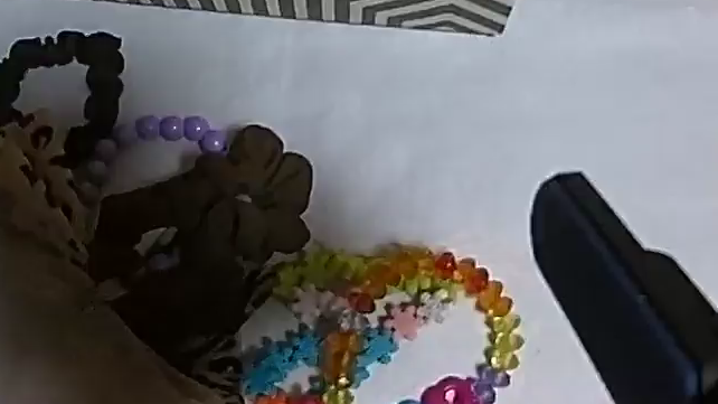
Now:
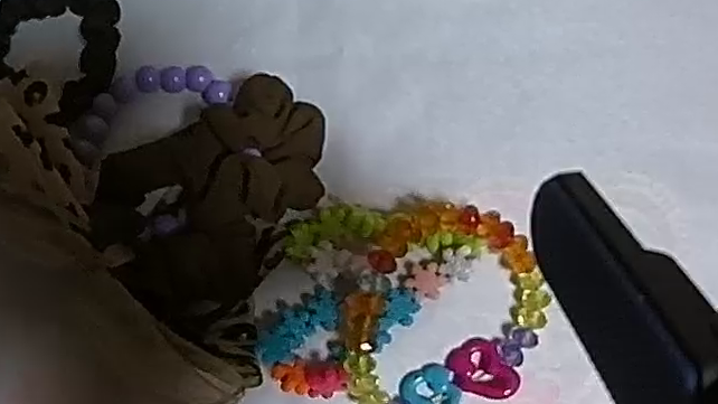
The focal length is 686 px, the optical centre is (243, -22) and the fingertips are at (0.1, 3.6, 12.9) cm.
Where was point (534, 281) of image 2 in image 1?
[507, 324]
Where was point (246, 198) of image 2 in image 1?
[236, 240]
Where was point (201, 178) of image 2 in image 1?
[195, 221]
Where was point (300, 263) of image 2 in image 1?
[285, 302]
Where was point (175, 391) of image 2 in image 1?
out of view
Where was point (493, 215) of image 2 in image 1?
[469, 261]
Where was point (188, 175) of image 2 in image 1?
[182, 217]
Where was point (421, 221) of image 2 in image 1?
[400, 265]
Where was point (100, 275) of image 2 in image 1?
[97, 307]
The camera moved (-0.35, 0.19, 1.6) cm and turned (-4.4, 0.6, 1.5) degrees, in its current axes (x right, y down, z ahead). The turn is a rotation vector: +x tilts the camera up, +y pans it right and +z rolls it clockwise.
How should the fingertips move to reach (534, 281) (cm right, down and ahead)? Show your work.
Same point in image 1: (507, 324)
Lens distortion: noticeable, but triangulation still works here
Without the rotation = (507, 324) rotated by (4.4, -0.6, -1.5) degrees = (498, 253)
Parallax in x = 498 - 534 = -36 px
Pixels from centre = 498 - 243 = 255 px
Depth = (focal length × move right - pixels from centre × move ahead) / parallax = (686 × (-0.35) - 255 × 1.6) / (-36) = (-240.1 - 408) / (-36) = -648.1 / (-36) = 18.0 cm
Right of the camera ≈ 8.8 cm
Down from the camera ≈ 9.2 cm
From the fingertips = (right, down, depth) - fingertips = (8.8, 9.2, 18.0) - (0.1, 3.6, 12.9) = (8.7, 5.6, 5.1) cm
Would the fingertips close on that exact spot? no
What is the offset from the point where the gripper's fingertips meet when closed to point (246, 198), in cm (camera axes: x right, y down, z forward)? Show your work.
Same point in image 1: (236, 240)
Lens distortion: too large to triangulate
Estimated depth ≈ 19.7 cm
Right of the camera ≈ 0.1 cm
Down from the camera ≈ 6.5 cm
From the fingertips = (right, down, depth) - fingertips = (0.1, 6.5, 19.7) - (0.1, 3.6, 12.9) = (0.0, 2.9, 6.8) cm
Would the fingertips close on that exact spot? no
